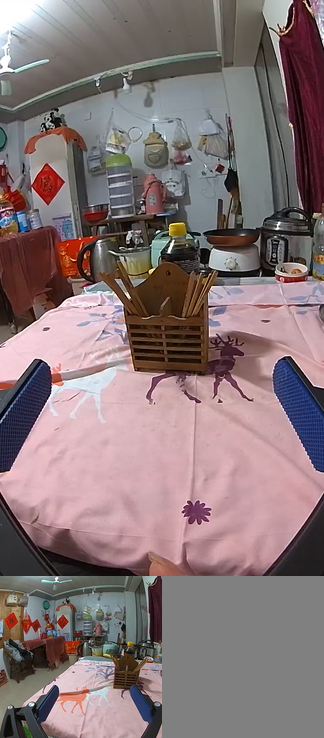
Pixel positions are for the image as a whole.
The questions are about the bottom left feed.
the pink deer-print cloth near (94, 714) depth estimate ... 0.3 m
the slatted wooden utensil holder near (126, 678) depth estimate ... 0.4 m
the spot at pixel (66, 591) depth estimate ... 2.3 m
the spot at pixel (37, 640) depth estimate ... 1.7 m
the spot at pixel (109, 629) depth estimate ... 2.5 m
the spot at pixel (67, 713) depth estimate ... 0.3 m
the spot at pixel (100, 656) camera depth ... 1.1 m
